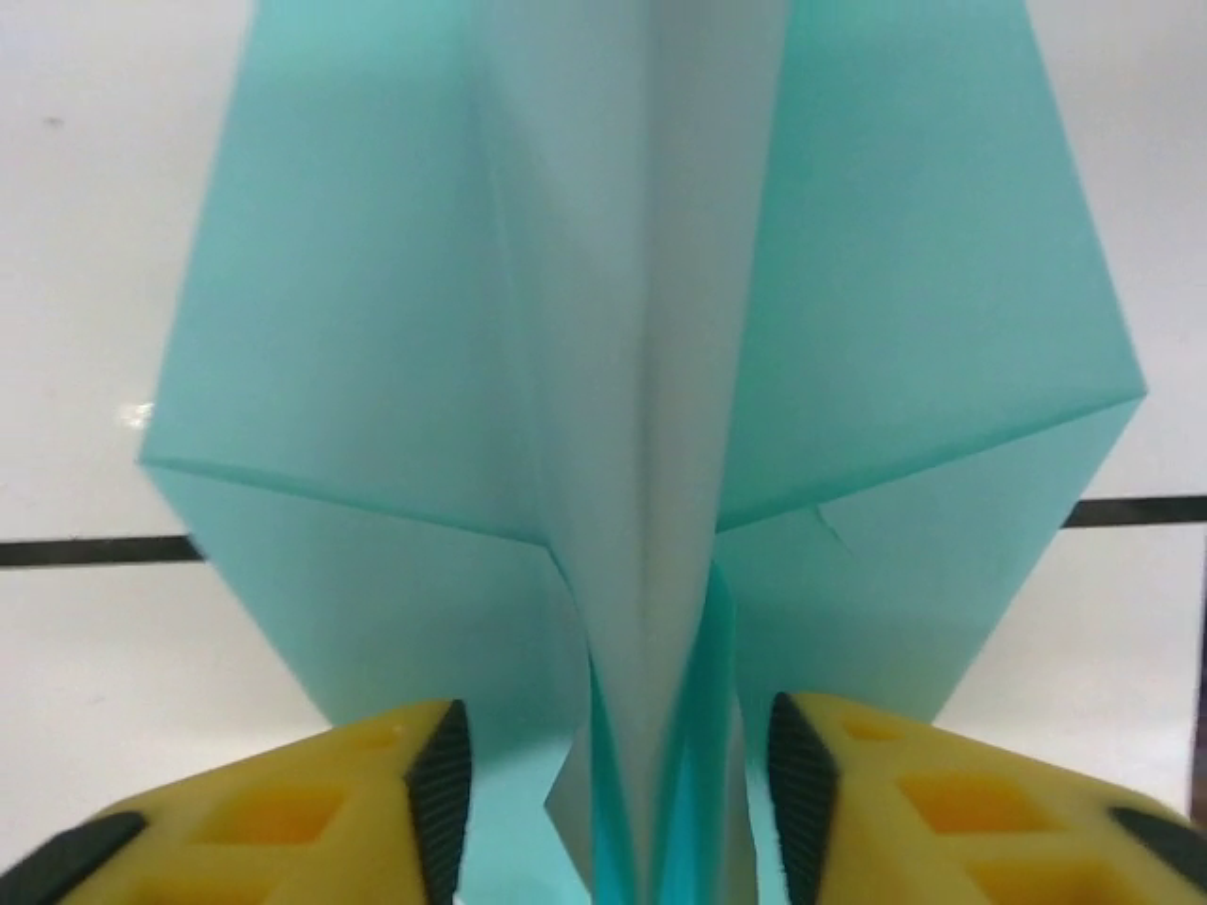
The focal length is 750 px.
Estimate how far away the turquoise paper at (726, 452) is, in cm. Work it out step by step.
Physical span ≈ 13.3 cm
Edges: (144, 452), (1104, 452)
Span in the image = 1104 - 144 = 960 px
Distance from the camera = focal length · physical span / span in the image = 750 · 13.3 / 960 = 10.4 cm
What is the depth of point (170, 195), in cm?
9.8
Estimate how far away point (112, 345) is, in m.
0.101
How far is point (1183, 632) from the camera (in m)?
0.105
